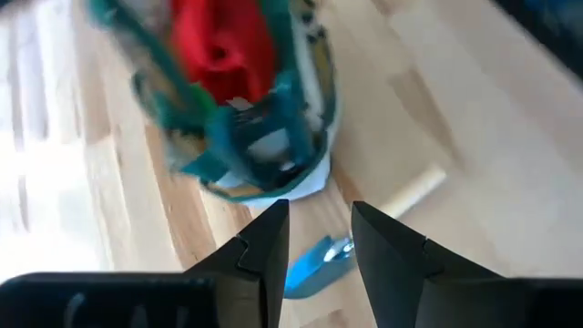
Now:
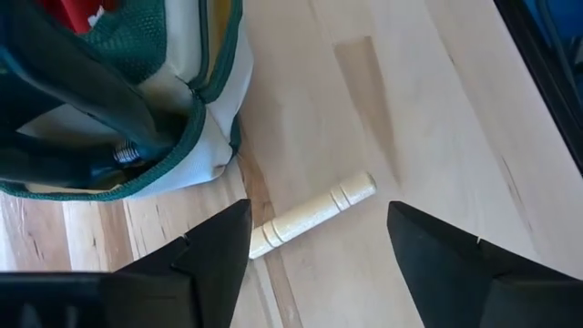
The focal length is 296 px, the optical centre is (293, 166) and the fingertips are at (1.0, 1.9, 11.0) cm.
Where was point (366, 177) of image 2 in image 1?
[437, 169]
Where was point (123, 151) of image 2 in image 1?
[285, 164]
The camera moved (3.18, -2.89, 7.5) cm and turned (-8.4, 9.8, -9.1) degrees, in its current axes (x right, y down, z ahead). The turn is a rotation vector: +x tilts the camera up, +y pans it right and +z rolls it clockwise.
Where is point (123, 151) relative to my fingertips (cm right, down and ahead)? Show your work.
Same point in image 1: (285, 164)
Lens distortion: small
Without the rotation = (285, 164) rotated by (8.4, -9.8, 9.1) degrees = (237, 114)
Disparity in x = 237 - 123 = 114 px
Pixels from centre = 237 - 293 = -56 px
Depth = (focal length * move right - pixels from centre * move ahead) / disparity = (296 * 3.18 - (-56) * 7.5) / 114 = (941.28 - (-420)) / 114 = 1361.28 / 114 = 11.9 cm
Right of the camera = (x - centre x) * depth / focal length = (123 - 293) * 11.9 / 296 = -6.8 cm
Down from the camera = (y - centre y) * depth / focal length = (151 - 166) * 11.9 / 296 = -0.6 cm
From the fingertips = (right, down, depth) - fingertips = (-6.8, -0.6, 11.9) - (1.0, 1.9, 11.0) = (-7.8, -2.5, 0.9) cm
If I closed now, would that point be between the fingertips? no
